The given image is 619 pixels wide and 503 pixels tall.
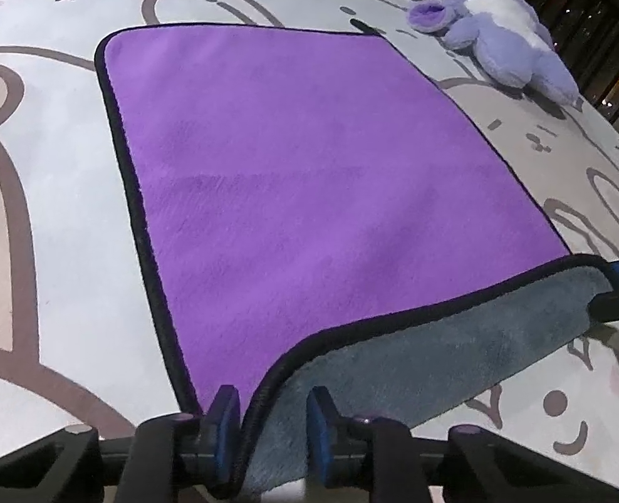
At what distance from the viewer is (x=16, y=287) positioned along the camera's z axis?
0.555 ft

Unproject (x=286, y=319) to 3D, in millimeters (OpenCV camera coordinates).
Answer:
(-10, 29, 195)

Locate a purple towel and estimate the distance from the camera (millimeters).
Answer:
[307, 183], 258 millimeters

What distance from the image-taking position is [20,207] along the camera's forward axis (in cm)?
19.4

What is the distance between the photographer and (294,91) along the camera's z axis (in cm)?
31.9

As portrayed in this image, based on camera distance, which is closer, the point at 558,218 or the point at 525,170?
the point at 558,218

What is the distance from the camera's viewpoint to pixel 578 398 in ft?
0.77

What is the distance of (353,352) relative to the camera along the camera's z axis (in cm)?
17.4

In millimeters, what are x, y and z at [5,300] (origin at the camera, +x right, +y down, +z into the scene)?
(-125, 19, 164)

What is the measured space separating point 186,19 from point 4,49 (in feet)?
0.51

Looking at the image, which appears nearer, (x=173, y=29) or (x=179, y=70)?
(x=179, y=70)

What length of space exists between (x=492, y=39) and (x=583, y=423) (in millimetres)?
423

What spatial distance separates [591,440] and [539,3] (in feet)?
10.31

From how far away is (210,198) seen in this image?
8.94 inches

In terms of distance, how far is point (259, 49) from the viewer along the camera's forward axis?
34.7cm

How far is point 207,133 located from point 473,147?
216 millimetres

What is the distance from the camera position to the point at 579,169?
438mm

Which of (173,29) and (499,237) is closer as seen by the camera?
(499,237)

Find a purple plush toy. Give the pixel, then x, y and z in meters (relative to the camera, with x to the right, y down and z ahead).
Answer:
[507, 39], at (0.230, -0.246, 0.465)
